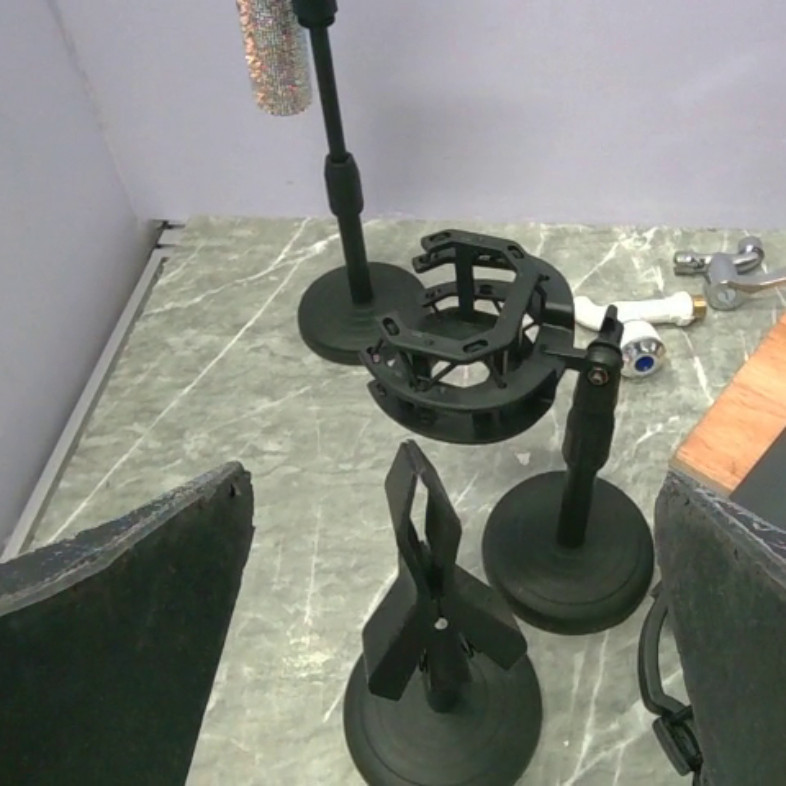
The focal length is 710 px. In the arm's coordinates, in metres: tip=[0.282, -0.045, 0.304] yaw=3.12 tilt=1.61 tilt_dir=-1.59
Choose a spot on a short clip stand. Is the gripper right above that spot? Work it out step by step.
Short clip stand: at (447, 732)
Where the gripper would land: (456, 647)
Error right in the picture ≈ -0.007 m
Error up in the picture ≈ 0.028 m (measured in the arm's xy plane; from this camera angle, the point appears below the landing spot)
Picture right, in the arm's axes = (cos(yaw), sin(yaw)) = (cos(3.12), sin(3.12)) = (-1.000, 0.022)
Picture up, in the arm's axes = (-sin(yaw), cos(yaw)) = (-0.022, -1.000)
Move = error right * picture right + error up * picture up = -0.007 * (-1.000, 0.022) + 0.028 * (-0.022, -1.000) = (0.006, -0.028) m
Goal = tip + move = (0.282, -0.045) + (0.006, -0.028) = (0.288, -0.073) m
Length of the move = sqrt(0.006^2 + (-0.028)^2) = 0.029 m
Lined up (within 0.02 m)? 0.029 >= 0.02, so no
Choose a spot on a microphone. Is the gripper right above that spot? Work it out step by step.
Microphone: at (274, 40)
Where the gripper would land: (456, 647)
Error right in the picture ≈ -0.124 m
Error up in the picture ≈ 0.353 m
Picture right, in the arm's axes = (cos(yaw), sin(yaw)) = (cos(3.12), sin(3.12)) = (-1.000, 0.022)
Picture up, in the arm's axes = (-sin(yaw), cos(yaw)) = (-0.022, -1.000)
Move = error right * picture right + error up * picture up = -0.124 * (-1.000, 0.022) + 0.353 * (-0.022, -1.000) = (0.116, -0.356) m
Goal = tip + move = (0.282, -0.045) + (0.116, -0.356) = (0.398, -0.401) m
Length of the move = sqrt(0.116^2 + (-0.356)^2) = 0.374 m
Lined up (within 0.02 m)? 0.374 >= 0.02, so no
